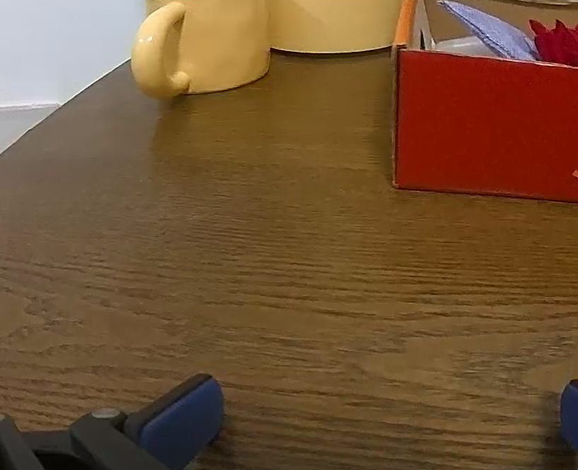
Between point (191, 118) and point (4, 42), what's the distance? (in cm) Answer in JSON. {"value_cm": 74.5}
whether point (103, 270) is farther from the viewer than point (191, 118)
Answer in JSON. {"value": false}
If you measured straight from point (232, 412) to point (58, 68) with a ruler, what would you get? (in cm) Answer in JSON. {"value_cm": 87.2}
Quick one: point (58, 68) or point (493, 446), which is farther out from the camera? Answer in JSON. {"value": "point (58, 68)"}
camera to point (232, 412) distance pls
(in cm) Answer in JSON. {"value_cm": 16.0}
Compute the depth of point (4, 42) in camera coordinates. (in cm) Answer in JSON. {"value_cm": 85.0}
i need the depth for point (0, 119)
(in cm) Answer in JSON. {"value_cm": 94.3}
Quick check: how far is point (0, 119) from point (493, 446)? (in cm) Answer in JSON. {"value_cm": 107.7}
